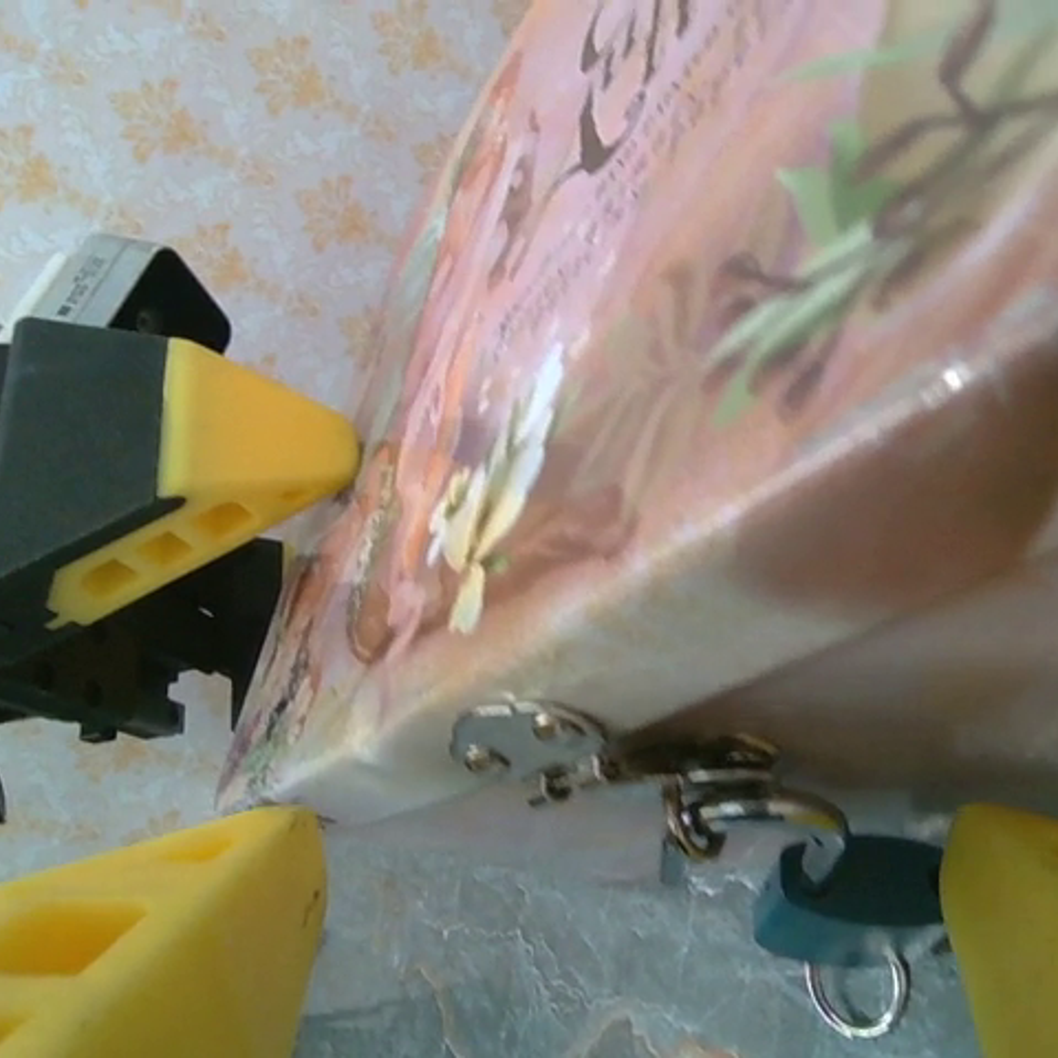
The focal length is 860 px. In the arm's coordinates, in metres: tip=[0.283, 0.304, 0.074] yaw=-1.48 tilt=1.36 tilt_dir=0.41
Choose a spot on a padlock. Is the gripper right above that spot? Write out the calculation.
Padlock: pixel (860, 882)
Where the gripper would land: (802, 889)
Offset right in the image ≈ 0.003 m
Offset up in the image ≈ 0.002 m
Image right, in the arm's axes = (cos(yaw), sin(yaw)) = (cos(-1.48), sin(-1.48)) = (0.091, -0.996)
Image up, in the arm's axes = (-sin(yaw), cos(yaw)) = (0.996, 0.091)
Move = offset right * image right + offset up * image up = 0.003 * (0.091, -0.996) + 0.002 * (0.996, 0.091) = (0.002, -0.003) m
New position = tip + move = (0.283, 0.304) + (0.002, -0.003) = (0.285, 0.301) m
Length of the move = sqrt(0.002^2 + (-0.003)^2) = 0.004 m
Lined up (within 0.02 m)? 0.004 < 0.02, so yes
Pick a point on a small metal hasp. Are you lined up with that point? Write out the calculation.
Small metal hasp: pixel (543, 739)
Where the gripper would land: (802, 889)
Offset right in the image ≈ 0.012 m (measured parallel to the ground, though from here the point appears left of the landing spot)
Offset up in the image ≈ 0.002 m
Image right, in the arm's axes = (cos(yaw), sin(yaw)) = (cos(-1.48), sin(-1.48)) = (0.091, -0.996)
Image up, in the arm's axes = (-sin(yaw), cos(yaw)) = (0.996, 0.091)
Move = offset right * image right + offset up * image up = 0.012 * (0.091, -0.996) + 0.002 * (0.996, 0.091) = (0.003, -0.012) m
New position = tip + move = (0.283, 0.304) + (0.003, -0.012) = (0.286, 0.292) m
Length of the move = sqrt(0.003^2 + (-0.012)^2) = 0.012 m
Lined up (within 0.02 m)? 0.012 < 0.02, so yes
